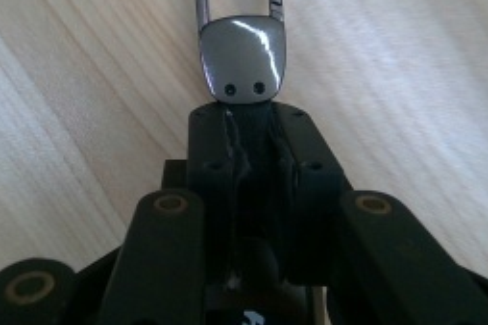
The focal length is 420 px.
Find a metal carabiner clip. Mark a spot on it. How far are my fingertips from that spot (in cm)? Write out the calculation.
Where the fingertips would meet: at (243, 137), depth ≈ 11.2 cm
Metal carabiner clip: at (241, 39), depth ≈ 8.6 cm
Ahead = object depth − fingertip depth = 8.6 − 11.2 = -2.6 cm
Right of the fingertips ≈ -0.3 cm
Down from the fingertips ≈ -2.2 cm
Straight-line distance = √(ahead² + right² + down²) = √((-2.6)² + (-0.3)² + (-2.2)²) = 3.4 cm
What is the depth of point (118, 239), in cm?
12.3
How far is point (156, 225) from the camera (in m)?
0.065
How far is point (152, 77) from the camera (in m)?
0.120
